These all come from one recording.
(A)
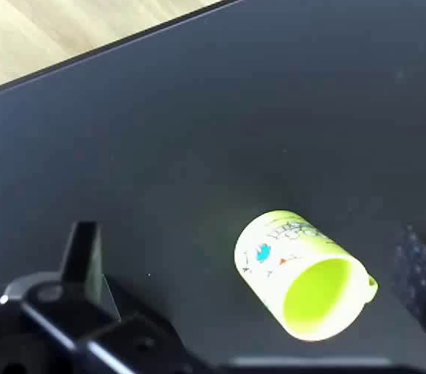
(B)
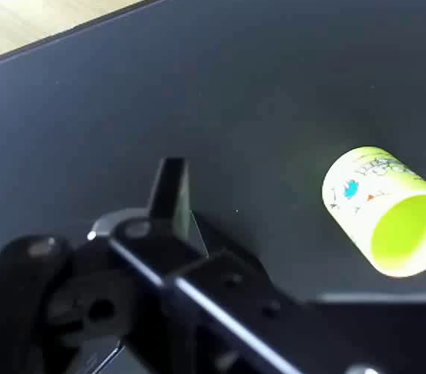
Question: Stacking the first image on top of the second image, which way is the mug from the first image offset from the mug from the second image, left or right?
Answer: Left.

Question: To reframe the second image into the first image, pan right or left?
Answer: Right.

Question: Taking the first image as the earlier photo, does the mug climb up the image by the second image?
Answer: Yes.

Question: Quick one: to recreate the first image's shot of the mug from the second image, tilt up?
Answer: Yes.

